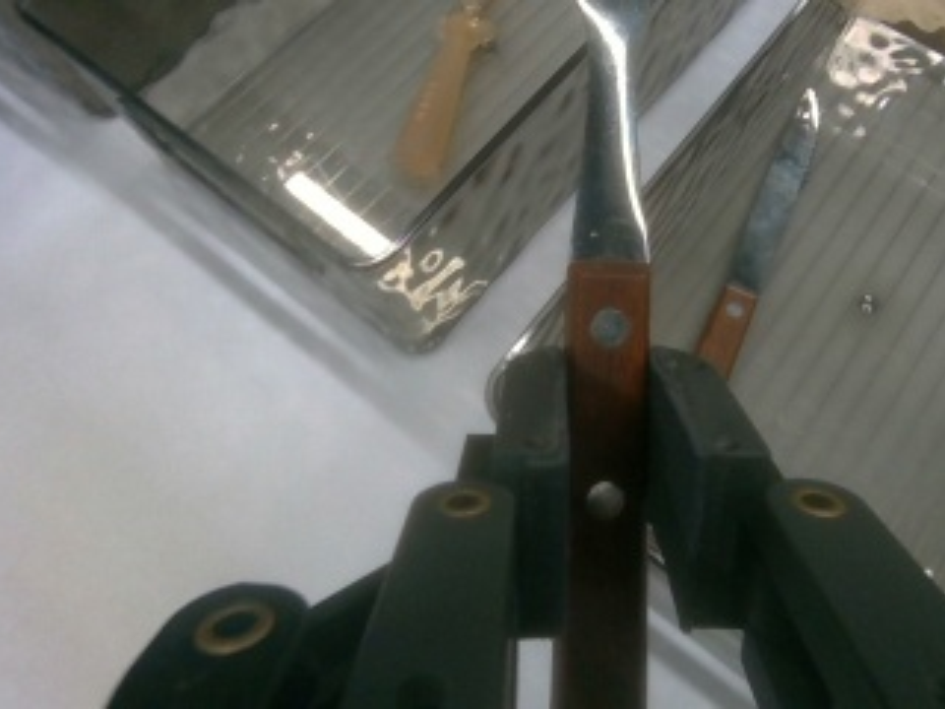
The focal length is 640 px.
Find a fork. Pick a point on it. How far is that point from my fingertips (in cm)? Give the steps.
Where the fingertips would meet: pixel (599, 392), depth ≈ 11.2 cm
Fork: pixel (606, 279), depth ≈ 8.4 cm
Ahead = object depth - fingertip depth = 8.4 - 11.2 = -2.8 cm
Right of the fingertips ≈ -0.1 cm
Down from the fingertips ≈ -1.6 cm
Straight-line distance = sqrt(ahead^2 + right^2 + down^2) = sqrt((-2.8)^2 + (-0.1)^2 + (-1.6)^2) = 3.2 cm
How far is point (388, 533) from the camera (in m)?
0.219
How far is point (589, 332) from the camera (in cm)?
8.4
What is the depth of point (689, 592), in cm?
7.2
